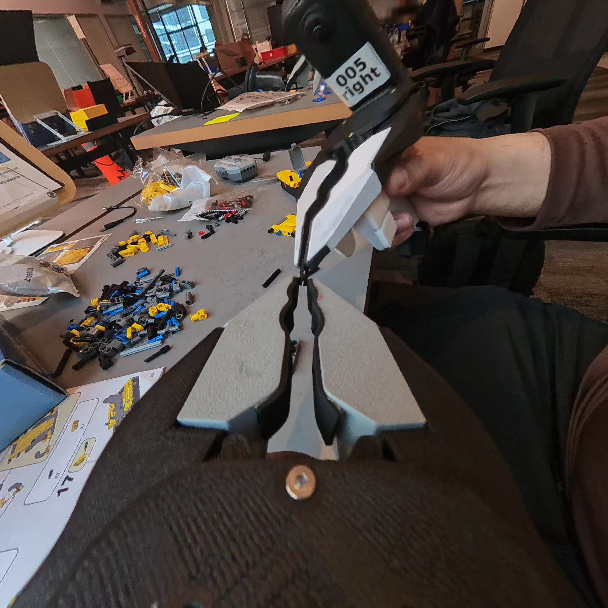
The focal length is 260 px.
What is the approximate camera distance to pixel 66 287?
1.050 feet

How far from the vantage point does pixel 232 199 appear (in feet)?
1.52

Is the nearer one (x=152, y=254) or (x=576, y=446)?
(x=576, y=446)

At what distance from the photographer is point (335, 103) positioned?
0.56 meters

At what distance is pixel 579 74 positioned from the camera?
676 mm

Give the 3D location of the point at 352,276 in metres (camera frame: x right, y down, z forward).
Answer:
(0.051, -0.029, 0.271)

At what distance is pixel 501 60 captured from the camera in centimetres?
96.2

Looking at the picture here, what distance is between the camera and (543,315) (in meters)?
0.28

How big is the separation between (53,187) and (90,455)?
0.54m

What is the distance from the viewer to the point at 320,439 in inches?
6.47

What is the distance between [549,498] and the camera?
0.637 ft

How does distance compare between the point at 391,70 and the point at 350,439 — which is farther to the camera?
the point at 391,70

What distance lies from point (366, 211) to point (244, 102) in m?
0.73

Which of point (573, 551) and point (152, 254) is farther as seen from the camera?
point (152, 254)

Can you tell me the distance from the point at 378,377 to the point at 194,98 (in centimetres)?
118.6

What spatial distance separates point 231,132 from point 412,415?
80.3cm

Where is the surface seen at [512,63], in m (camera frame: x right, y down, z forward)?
(0.742, -0.856, 0.909)

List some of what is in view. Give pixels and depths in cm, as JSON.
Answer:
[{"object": "grey table", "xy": [230, 263], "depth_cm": 33.2}]
